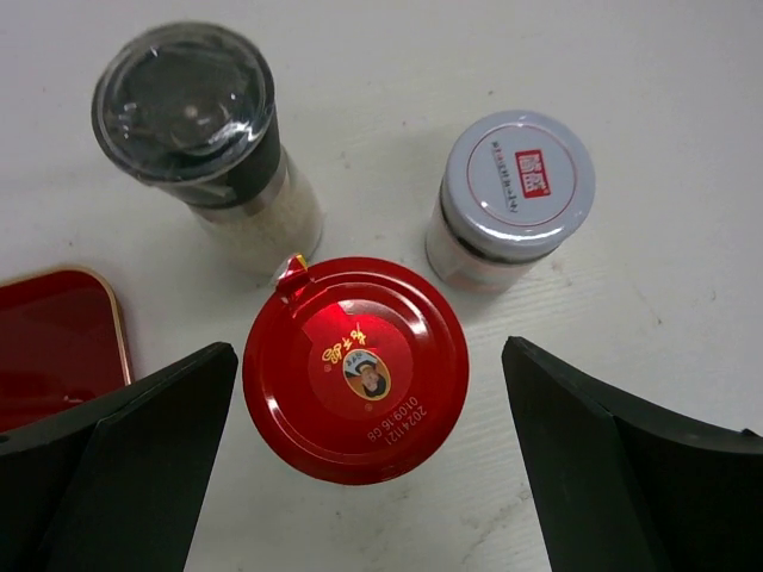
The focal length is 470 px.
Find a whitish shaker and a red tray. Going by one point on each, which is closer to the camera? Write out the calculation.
Whitish shaker: at (186, 122), depth ≈ 15.6 cm
Red tray: at (62, 336), depth ≈ 26.9 cm
Comparison: 15.6 < 26.9
Answer: whitish shaker
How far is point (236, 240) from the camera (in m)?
0.225
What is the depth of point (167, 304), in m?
0.274
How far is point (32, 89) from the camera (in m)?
0.305
